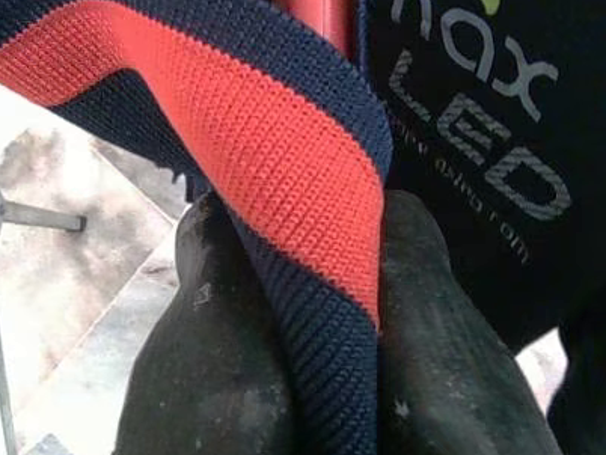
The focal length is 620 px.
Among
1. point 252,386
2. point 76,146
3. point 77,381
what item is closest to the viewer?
point 252,386

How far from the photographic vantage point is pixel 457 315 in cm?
6.4

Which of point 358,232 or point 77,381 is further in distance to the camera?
point 77,381

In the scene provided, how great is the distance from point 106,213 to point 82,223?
0.119 feet

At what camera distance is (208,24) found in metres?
0.054

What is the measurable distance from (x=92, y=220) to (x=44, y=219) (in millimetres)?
157

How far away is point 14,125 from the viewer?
91.6 cm

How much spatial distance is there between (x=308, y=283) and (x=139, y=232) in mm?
820

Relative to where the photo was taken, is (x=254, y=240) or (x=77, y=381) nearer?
(x=254, y=240)

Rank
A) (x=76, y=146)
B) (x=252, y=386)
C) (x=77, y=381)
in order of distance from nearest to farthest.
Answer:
1. (x=252, y=386)
2. (x=77, y=381)
3. (x=76, y=146)

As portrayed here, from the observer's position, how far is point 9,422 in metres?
0.569

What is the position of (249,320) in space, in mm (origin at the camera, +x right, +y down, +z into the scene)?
(-5, 9, 59)

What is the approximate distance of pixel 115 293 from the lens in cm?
79.0

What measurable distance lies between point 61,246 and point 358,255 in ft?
2.719

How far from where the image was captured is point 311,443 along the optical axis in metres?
0.056

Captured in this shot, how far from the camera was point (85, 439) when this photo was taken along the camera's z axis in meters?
0.687

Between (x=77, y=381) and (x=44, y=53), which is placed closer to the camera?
(x=44, y=53)

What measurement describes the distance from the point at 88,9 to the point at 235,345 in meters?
0.037

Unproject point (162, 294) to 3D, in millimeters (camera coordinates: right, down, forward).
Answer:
(-186, 89, 798)

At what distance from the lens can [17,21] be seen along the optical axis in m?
0.063

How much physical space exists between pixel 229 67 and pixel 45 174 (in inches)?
35.55

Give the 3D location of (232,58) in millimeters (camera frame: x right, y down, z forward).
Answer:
(-6, -15, 54)

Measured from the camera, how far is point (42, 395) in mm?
708
